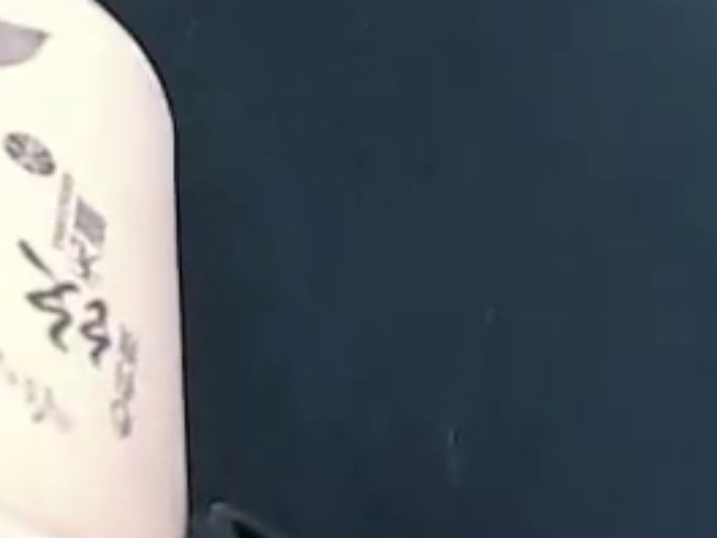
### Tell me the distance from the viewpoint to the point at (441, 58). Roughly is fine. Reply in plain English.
Approximately 10 inches.

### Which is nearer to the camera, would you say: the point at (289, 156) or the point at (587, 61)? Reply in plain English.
The point at (289, 156) is nearer.

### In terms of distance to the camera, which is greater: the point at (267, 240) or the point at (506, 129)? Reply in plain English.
The point at (506, 129) lies farther out.

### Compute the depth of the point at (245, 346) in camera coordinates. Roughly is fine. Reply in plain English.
Around 8 inches.

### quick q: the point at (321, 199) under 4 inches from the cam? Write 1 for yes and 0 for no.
0

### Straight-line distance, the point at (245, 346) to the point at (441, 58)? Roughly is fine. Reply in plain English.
Estimated: 3 inches.

